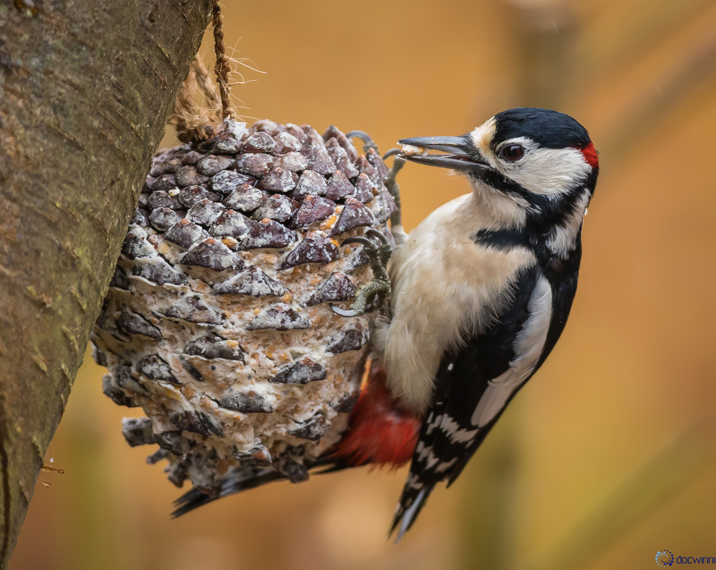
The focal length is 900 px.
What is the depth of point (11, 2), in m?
0.204
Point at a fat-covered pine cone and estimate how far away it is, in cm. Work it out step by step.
Pixel: (244, 301)
Edges: (196, 484), (290, 126)
Size in pixels = √((290 - 196)² + (484 - 126)²) = 370 px
Real size ≈ 11.0 cm
Depth = focal length × real size / size in pixels = 900 × 11.0 / 370 = 26.8 cm
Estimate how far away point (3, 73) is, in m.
0.204
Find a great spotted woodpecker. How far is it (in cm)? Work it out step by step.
Pixel: (465, 301)
Edges: (390, 531), (565, 115)
Size in pixels = √((565 - 390)² + (531 - 115)²) = 451 px
Real size ≈ 15.9 cm
Depth = focal length × real size / size in pixels = 900 × 15.9 / 451 = 31.7 cm
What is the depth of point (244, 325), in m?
0.261
